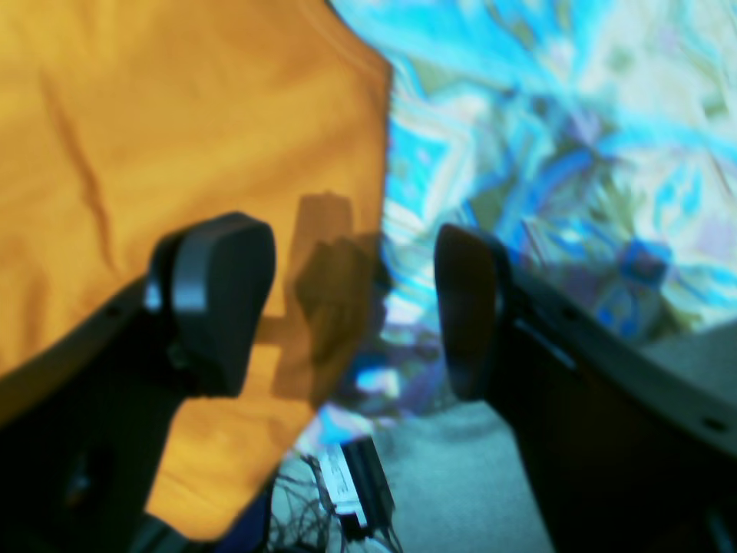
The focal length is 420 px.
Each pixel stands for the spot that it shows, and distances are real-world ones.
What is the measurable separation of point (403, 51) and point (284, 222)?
7.6 centimetres

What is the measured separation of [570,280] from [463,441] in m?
0.842

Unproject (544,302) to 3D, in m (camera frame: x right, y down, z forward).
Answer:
(0.033, 0.005, 0.082)

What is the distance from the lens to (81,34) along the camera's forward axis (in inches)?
6.55

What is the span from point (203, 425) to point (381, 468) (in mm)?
823

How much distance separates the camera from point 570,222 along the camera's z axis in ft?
0.496

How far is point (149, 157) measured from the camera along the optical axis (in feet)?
0.536

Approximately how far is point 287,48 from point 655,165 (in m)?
0.134

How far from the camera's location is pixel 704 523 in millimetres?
51

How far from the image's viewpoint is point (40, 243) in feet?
0.560

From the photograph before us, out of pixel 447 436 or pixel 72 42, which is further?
pixel 447 436

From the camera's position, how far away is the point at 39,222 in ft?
0.560

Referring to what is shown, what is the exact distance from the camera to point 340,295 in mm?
157

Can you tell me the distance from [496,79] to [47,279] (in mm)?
197

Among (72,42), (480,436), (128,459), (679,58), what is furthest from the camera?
(480,436)

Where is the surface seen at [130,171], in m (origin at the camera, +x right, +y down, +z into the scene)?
(-0.098, -0.043, 0.164)

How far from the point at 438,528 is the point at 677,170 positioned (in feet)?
3.151

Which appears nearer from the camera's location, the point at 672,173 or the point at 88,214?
the point at 672,173

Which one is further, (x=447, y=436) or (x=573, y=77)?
(x=447, y=436)

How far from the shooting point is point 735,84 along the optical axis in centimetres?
14.3

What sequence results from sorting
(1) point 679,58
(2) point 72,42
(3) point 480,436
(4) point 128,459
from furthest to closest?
(3) point 480,436, (2) point 72,42, (1) point 679,58, (4) point 128,459

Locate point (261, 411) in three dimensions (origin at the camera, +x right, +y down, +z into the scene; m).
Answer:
(-0.042, 0.053, 0.161)

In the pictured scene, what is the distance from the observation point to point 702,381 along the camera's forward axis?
0.853 meters
